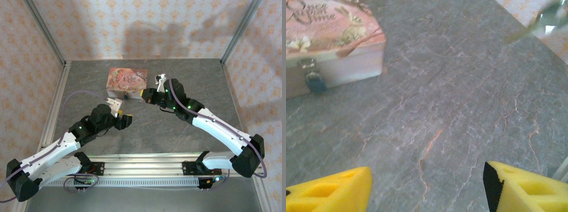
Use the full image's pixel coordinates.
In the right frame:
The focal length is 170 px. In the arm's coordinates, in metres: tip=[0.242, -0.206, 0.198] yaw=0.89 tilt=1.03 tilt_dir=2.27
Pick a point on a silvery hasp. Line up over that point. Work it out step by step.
Silvery hasp: pixel (305, 64)
Going straight down, the gripper lands at: (389, 196)
Error right in the picture ≈ -0.138 m
Error up in the picture ≈ 0.153 m
Picture right, in the arm's axes = (cos(yaw), sin(yaw)) = (cos(0.89), sin(0.89)) = (0.629, 0.777)
Picture up, in the arm's axes = (-sin(yaw), cos(yaw)) = (-0.777, 0.629)
Move = error right * picture right + error up * picture up = -0.138 * (0.629, 0.777) + 0.153 * (-0.777, 0.629) = (-0.206, -0.011) m
Target = tip + move = (0.242, -0.206) + (-0.206, -0.011) = (0.036, -0.217) m
Distance to move = sqrt((-0.206)^2 + (-0.011)^2) = 0.206 m
Lined up already (within 0.02 m)? 0.206 >= 0.02, so no
